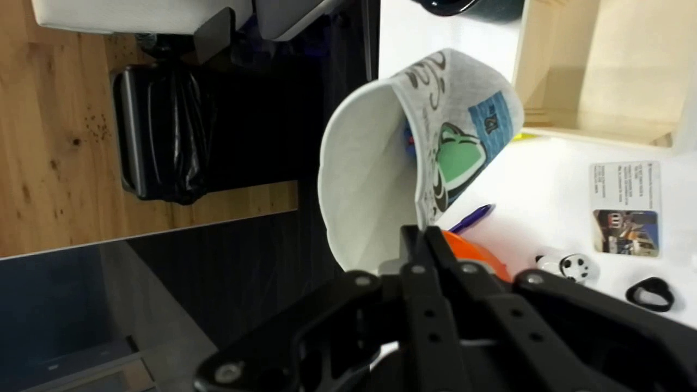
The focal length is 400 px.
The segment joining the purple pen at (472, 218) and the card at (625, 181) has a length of 15.5 cm.
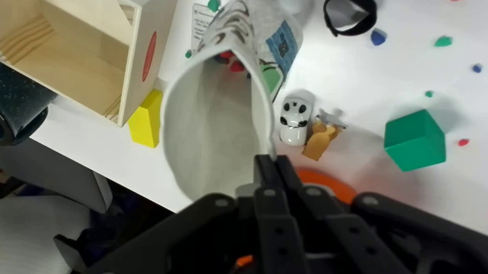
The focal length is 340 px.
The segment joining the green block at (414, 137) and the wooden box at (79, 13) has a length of 29.5 cm.
